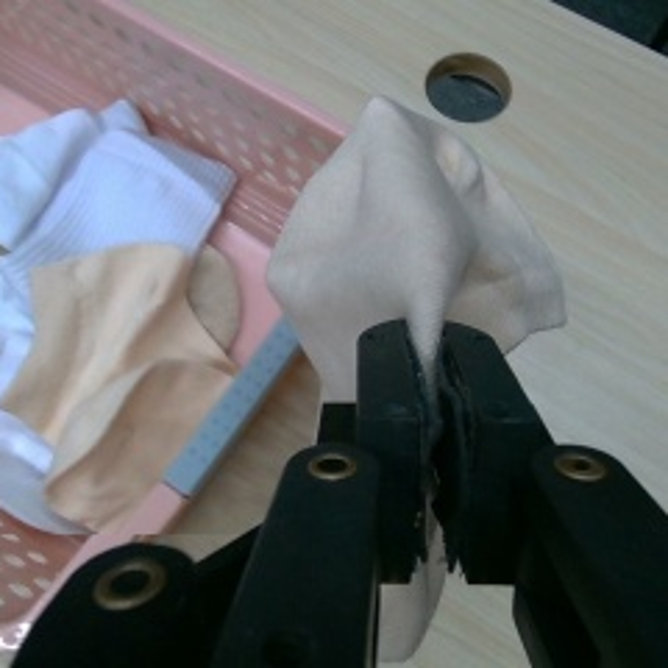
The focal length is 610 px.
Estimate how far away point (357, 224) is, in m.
0.137
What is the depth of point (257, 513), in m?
0.270
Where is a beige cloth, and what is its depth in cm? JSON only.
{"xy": [410, 243], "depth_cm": 11.8}
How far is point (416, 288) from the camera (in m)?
0.113
